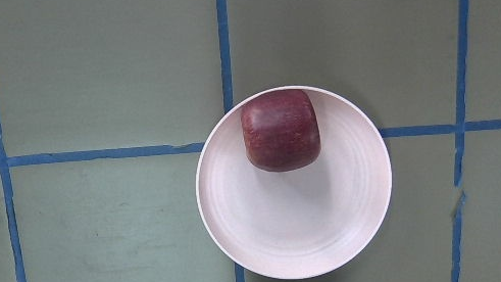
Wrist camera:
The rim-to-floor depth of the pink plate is 0.8 in.
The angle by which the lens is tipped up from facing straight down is 7 deg.
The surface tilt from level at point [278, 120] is 21 deg.
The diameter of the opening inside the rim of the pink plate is 7.3 in.
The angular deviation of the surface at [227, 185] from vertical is 77 deg.
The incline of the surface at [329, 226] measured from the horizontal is 9 deg.
